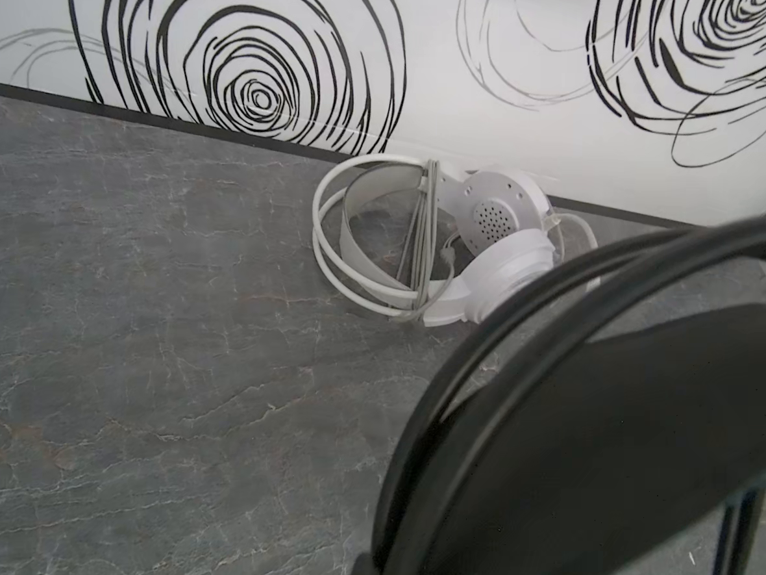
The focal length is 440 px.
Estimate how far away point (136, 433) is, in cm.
29.0
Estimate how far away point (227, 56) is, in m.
0.430
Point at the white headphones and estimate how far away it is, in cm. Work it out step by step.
Location: (496, 204)
Endpoints: (442, 324), (460, 172)
Size in pixels = sqrt((460 - 442)^2 + (324 - 172)^2) = 153 px
Actual size: about 15.0 cm
Distance from the camera = focal length * actual size / size in pixels = 440 * 15.0 / 153 = 43.1 cm
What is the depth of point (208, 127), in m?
0.464
